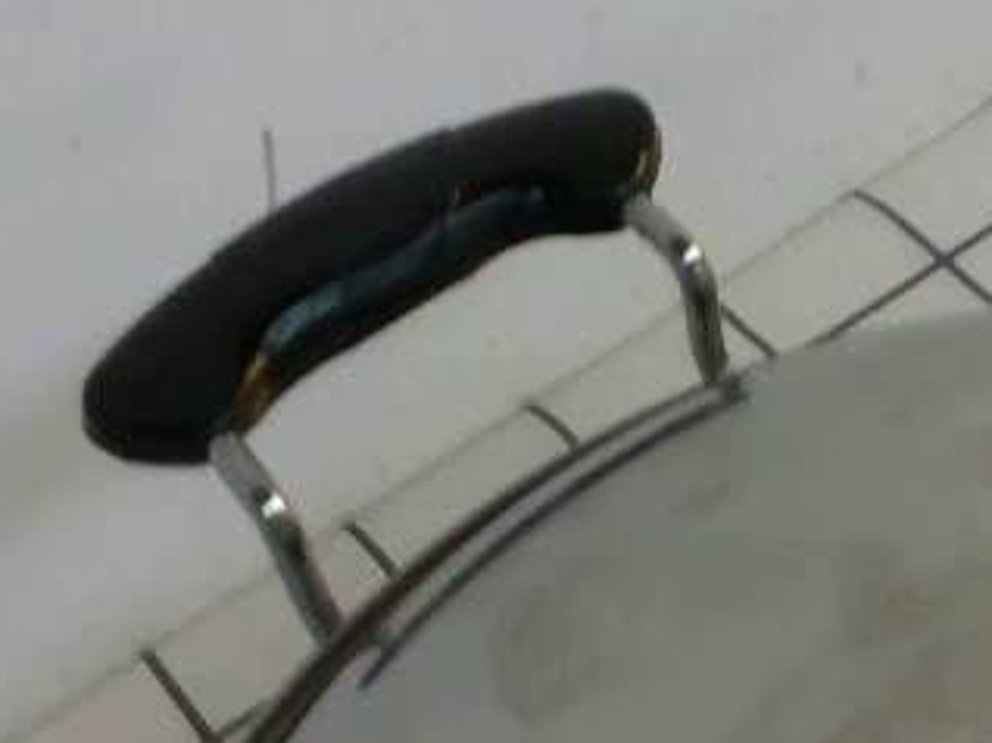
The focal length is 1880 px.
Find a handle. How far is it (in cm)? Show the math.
Location: (382, 238)
Endpoints: (85, 422), (646, 108)
Apparent size = √((646 − 85)² + (422 − 108)²) = 643 px
Physical size ≈ 9.1 cm
Depth = focal length × physical size ÷ apparent size = 1880 × 9.1 ÷ 643 = 26.6 cm
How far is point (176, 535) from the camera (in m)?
0.415
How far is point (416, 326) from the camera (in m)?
0.423
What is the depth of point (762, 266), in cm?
48.0
